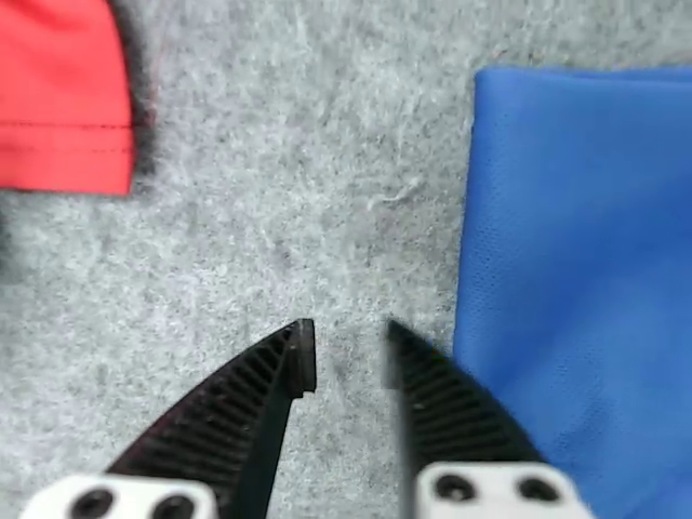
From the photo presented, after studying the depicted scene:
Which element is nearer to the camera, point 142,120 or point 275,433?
point 275,433

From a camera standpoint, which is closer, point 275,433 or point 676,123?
point 275,433

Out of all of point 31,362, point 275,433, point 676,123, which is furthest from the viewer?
point 31,362

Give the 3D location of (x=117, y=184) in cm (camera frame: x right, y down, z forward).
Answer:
(-6.1, -2.0, 14.0)

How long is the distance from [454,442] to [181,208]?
0.343ft

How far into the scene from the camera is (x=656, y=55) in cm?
13.9

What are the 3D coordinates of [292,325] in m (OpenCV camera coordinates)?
(-0.011, 0.019, 0.131)

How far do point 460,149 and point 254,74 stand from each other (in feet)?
0.209

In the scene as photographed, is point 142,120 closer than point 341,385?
Yes

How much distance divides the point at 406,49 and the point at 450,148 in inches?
1.22

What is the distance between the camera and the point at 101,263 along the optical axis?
0.155 meters

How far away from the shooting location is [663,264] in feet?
0.494

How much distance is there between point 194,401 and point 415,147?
94 millimetres

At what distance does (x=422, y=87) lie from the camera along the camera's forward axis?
0.462 feet

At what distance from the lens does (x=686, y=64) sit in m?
0.140

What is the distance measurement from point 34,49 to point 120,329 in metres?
0.086

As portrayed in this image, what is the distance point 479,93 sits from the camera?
0.137 m

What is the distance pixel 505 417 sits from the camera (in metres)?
0.092

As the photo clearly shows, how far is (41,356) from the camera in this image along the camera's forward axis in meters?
0.165

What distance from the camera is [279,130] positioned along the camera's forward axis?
14.4 cm

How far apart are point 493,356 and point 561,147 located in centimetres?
6.6

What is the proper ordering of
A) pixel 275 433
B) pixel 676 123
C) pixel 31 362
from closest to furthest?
pixel 275 433 < pixel 676 123 < pixel 31 362

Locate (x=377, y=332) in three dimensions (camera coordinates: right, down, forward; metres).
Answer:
(0.015, 0.027, 0.166)
